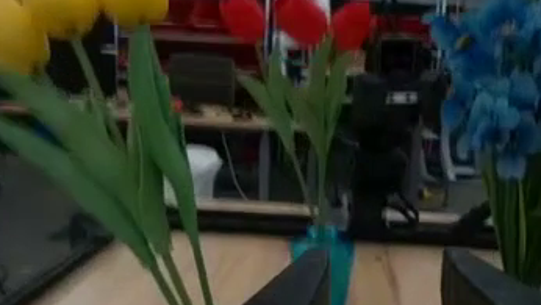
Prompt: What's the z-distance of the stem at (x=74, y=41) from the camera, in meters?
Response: In this image, the depth of the stem at (x=74, y=41) is roughly 0.254 meters.

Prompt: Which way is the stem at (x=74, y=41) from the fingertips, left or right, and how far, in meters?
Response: The lateral move that lines the hand up with the stem at (x=74, y=41) is 0.149 meters left.

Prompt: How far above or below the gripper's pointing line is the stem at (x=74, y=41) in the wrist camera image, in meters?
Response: In tool coordinates, the vertical delta from the gripper's pointing axis to the stem at (x=74, y=41) is 0.037 meters up.

